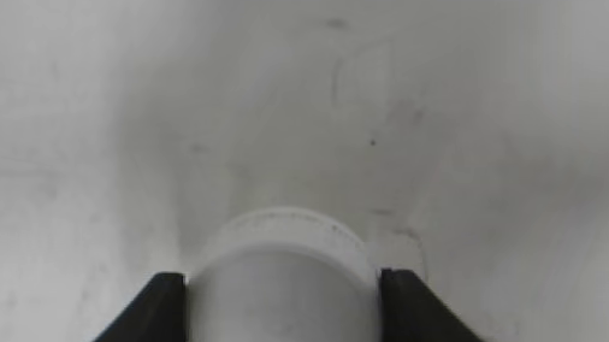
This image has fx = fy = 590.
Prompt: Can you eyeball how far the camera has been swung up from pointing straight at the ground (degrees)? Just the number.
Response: 16

